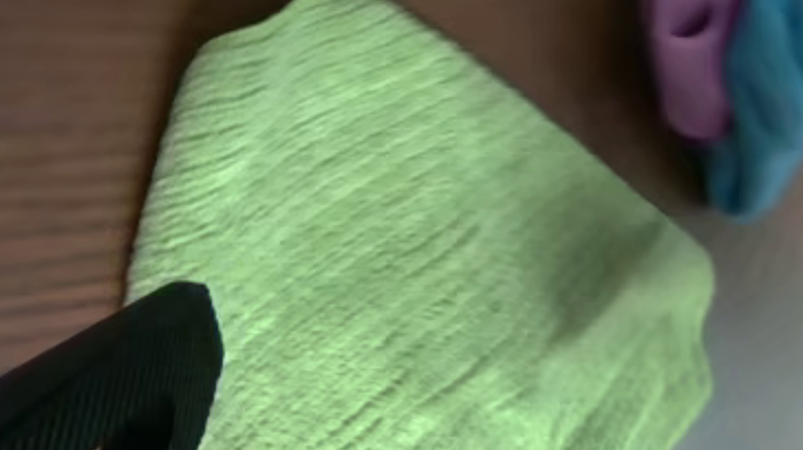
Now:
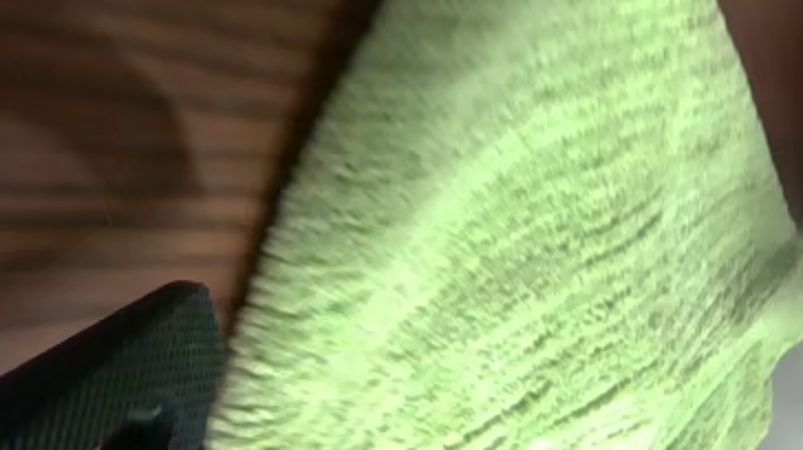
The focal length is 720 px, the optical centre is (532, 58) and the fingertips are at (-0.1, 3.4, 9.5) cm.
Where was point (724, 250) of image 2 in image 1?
[571, 241]
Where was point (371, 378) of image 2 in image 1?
[238, 385]
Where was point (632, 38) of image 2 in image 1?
[391, 105]
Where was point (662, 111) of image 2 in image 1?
[447, 149]
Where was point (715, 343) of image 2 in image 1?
[579, 315]
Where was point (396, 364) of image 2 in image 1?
[258, 374]
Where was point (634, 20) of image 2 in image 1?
[388, 92]
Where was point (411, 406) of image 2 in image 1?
[284, 403]
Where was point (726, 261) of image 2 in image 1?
[577, 249]
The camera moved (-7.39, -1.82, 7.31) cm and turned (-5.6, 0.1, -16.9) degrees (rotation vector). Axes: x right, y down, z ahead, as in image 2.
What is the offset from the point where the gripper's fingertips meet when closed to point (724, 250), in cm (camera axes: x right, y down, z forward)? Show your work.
In image 1: (571, 241)
Lens distortion: small
With the camera's turn undone = (571, 241) rotated by (5.6, -0.1, 16.9) degrees = (525, 172)
Shift in x = 525 - 724 = -199 px
Pixels from centre = 525 - 532 = -7 px
Depth = (focal length * move right - pixels from centre * move ahead) / shift = (720 * (-7.39) - (-7) * 7.31) / (-199) = (-5320.8 - (-51.17)) / (-199) = -5269.63 / (-199) = 26.5 cm
Right of the camera = (x - centre x) * depth / focal length = (724 - 532) * 26.5 / 720 = 7.1 cm
Down from the camera = (y - centre y) * depth / focal length = (250 - 58) * 26.5 / 720 = 7.1 cm
Offset = (right, down, depth) - fingertips = (7.1, 7.1, 26.5) - (-0.1, 3.4, 9.5) = (7.2, 3.7, 17.0) cm
Between the fingers? no
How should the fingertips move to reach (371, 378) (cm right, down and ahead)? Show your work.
In image 1: (238, 385)
Lens distortion: small
With the camera's turn undone = (238, 385) rotated by (5.6, -0.1, 16.9) degrees = (176, 210)
Shift in x = 176 - 371 = -195 px
Pixels from centre = 176 - 532 = -356 px
Depth = (focal length * move right - pixels from centre * move ahead) / shift = (720 * (-7.39) - (-356) * 7.31) / (-195) = (-5320.8 - (-2602.36)) / (-195) = -2718.44 / (-195) = 13.9 cm
Right of the camera = (x - centre x) * depth / focal length = (371 - 532) * 13.9 / 720 = -3.1 cm
Down from the camera = (y - centre y) * depth / focal length = (378 - 58) * 13.9 / 720 = 6.2 cm
Offset = (right, down, depth) - fingertips = (-3.1, 6.2, 13.9) - (-0.1, 3.4, 9.5) = (-3.0, 2.8, 4.4) cm
Between the fingers? no
